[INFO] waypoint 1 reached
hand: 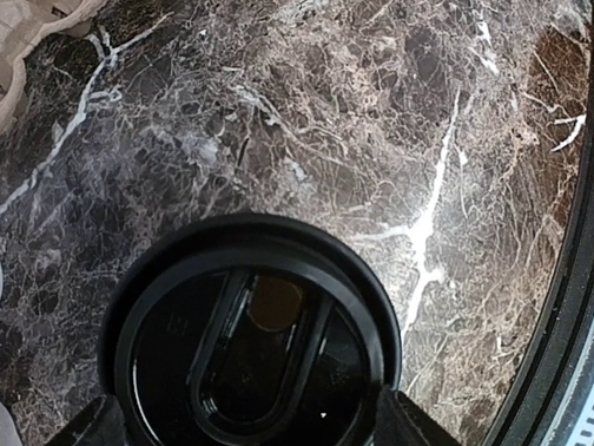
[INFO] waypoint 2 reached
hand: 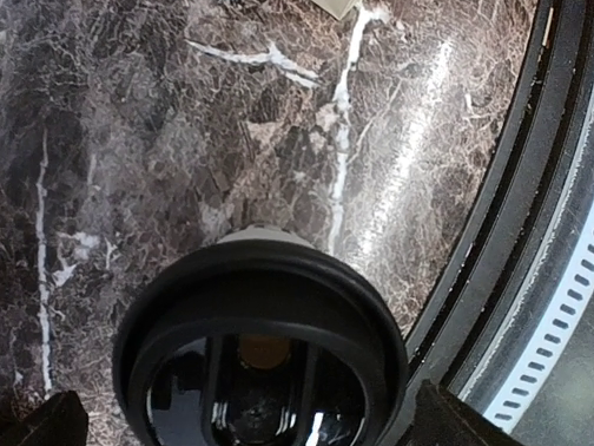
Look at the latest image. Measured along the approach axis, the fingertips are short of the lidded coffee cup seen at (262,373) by 1.0 cm.
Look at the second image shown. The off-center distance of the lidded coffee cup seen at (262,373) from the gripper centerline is 0.3 cm right.
